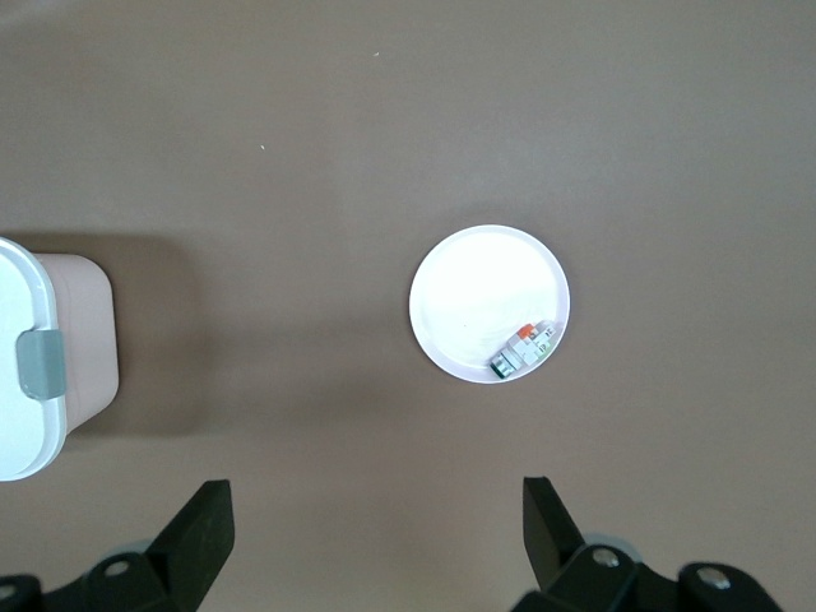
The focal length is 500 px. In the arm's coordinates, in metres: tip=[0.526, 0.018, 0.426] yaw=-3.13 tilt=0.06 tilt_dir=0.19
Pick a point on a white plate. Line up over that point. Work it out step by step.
White plate: at (488, 281)
Where the gripper would land: (420, 313)
Offset right in the image ≈ 0.081 m
Offset up in the image ≈ 0.036 m
Image right, in the arm's axes = (cos(yaw), sin(yaw)) = (cos(-3.13), sin(-3.13)) = (-1.000, -0.012)
Image up, in the arm's axes = (-sin(yaw), cos(yaw)) = (0.012, -1.000)
Move = offset right × image right + offset up × image up = 0.081 × (-1.000, -0.012) + 0.036 × (0.012, -1.000) = (-0.081, -0.037) m
New position = tip + move = (0.526, 0.018) + (-0.081, -0.037) = (0.445, -0.019) m
Distance to move = √((-0.081)² + (-0.037)²) = 0.089 m
Lined up before the move (within 0.02 m)? 0.089 ≥ 0.02, so no
